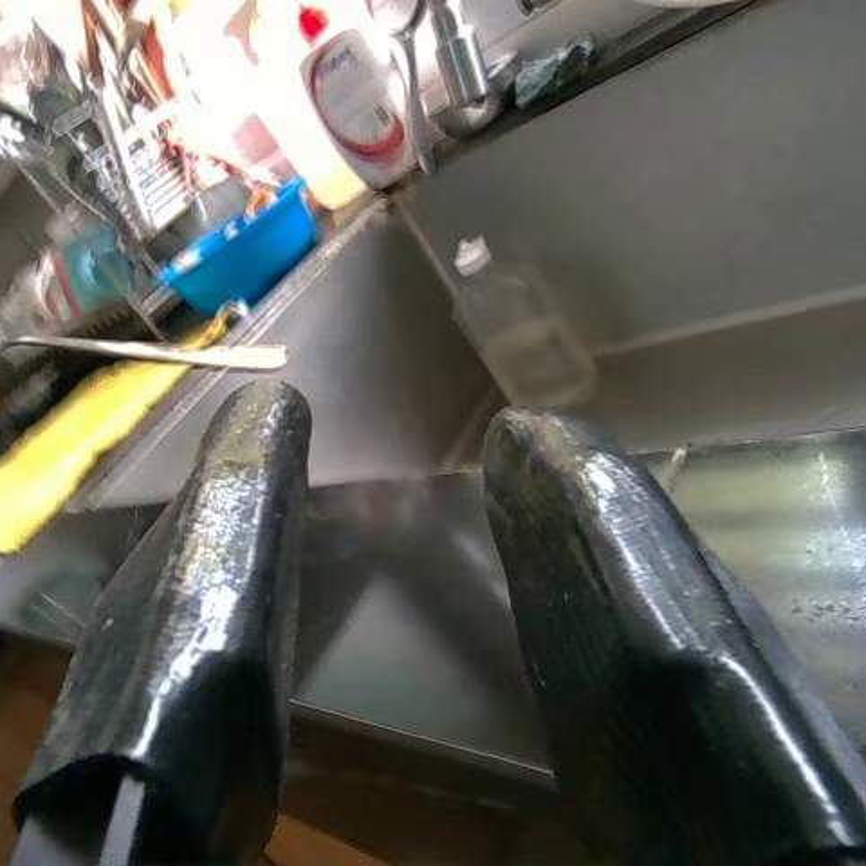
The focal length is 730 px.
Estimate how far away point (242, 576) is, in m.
0.060
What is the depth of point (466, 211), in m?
0.625
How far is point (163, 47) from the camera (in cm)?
70.2
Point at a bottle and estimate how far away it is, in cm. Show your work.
Pixel: (527, 343)
Edges: (463, 240), (565, 404)
Size in pixels = √((565 - 463)² + (404 - 240)²) = 193 px
Actual size ≈ 16.2 cm
Distance from the camera = focal length · actual size / size in pixels = 730 · 16.2 / 193 = 61.3 cm
